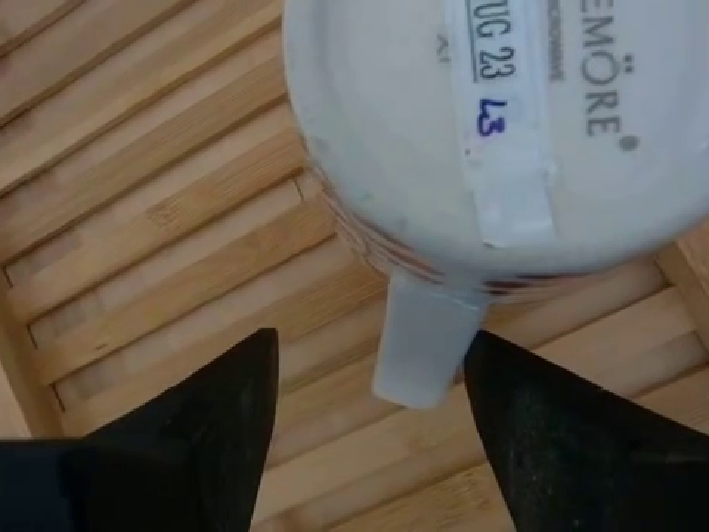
Is the white mug at (535, 130) inside 11 centimetres of the manipulator's finger tips? True or false?
Answer:
true
